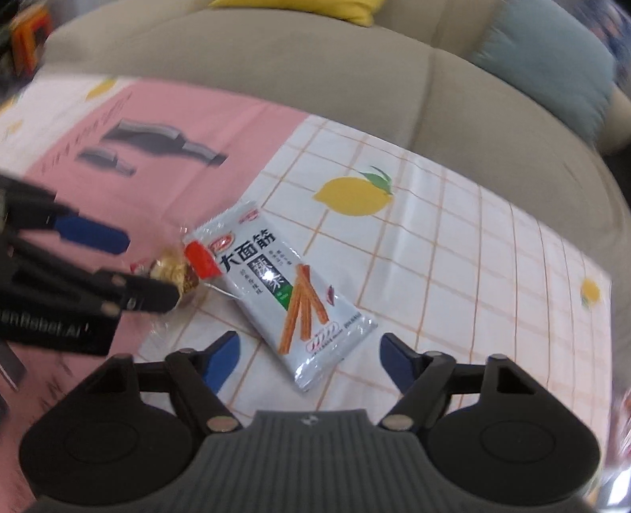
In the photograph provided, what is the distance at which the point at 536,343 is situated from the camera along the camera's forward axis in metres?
0.207

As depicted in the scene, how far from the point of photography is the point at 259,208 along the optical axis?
0.726 feet

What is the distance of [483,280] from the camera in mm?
233

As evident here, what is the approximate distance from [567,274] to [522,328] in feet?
0.439

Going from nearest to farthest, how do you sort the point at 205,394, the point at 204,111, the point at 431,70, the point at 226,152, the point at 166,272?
the point at 205,394
the point at 166,272
the point at 226,152
the point at 204,111
the point at 431,70

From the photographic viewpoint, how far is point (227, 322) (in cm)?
18.4

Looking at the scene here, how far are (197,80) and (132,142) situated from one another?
0.162 m

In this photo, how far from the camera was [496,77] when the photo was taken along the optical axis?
573mm

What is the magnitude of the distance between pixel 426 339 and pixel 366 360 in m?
0.049

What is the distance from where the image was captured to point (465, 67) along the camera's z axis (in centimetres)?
55.6

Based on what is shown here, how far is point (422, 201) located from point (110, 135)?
1.159 feet

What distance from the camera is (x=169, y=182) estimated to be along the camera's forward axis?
23.8 centimetres

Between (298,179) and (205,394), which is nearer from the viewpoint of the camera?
(205,394)

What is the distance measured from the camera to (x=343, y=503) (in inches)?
1.33

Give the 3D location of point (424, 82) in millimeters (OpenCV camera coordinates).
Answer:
(201, -324, 460)

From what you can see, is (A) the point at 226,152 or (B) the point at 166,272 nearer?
(B) the point at 166,272

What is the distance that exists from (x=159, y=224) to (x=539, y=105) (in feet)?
2.859

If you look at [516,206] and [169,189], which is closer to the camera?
[169,189]

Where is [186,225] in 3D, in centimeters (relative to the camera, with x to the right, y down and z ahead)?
(-10.1, -2.5, 21.7)

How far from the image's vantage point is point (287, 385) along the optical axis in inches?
6.64

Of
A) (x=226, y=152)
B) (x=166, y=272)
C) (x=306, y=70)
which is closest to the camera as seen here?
(x=166, y=272)

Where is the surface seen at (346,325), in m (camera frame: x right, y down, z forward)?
(0.020, 0.044, 0.188)

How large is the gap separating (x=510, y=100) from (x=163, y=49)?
0.728 metres
